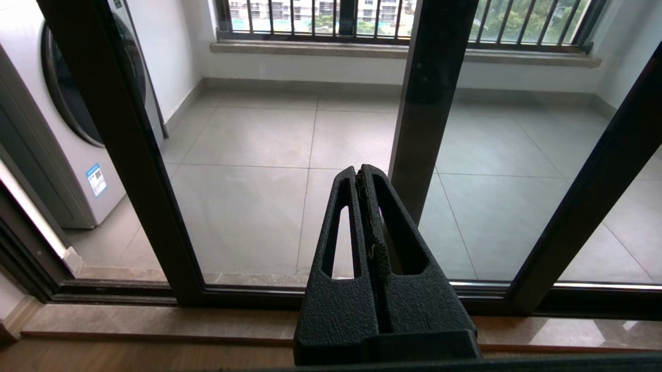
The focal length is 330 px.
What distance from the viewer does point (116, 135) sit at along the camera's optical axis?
0.565m

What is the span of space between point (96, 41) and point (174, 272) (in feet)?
1.708

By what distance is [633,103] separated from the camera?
420 mm

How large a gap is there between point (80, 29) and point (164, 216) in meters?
0.357

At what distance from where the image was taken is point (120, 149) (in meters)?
0.581

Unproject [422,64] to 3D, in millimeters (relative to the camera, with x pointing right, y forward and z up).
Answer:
(125, 472, 172)

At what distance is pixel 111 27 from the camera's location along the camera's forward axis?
0.472 meters

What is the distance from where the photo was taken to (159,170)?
2.060 feet

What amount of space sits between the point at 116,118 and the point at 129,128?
0.025 meters

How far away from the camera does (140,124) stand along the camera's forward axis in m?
0.564

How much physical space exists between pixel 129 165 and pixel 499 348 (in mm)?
812

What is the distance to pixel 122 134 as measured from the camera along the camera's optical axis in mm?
568

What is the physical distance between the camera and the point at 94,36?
47.4 cm

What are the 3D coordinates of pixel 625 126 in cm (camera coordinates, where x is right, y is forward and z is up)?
(38.3, 43.8, 7.9)

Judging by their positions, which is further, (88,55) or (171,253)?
(171,253)

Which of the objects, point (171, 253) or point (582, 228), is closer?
point (582, 228)
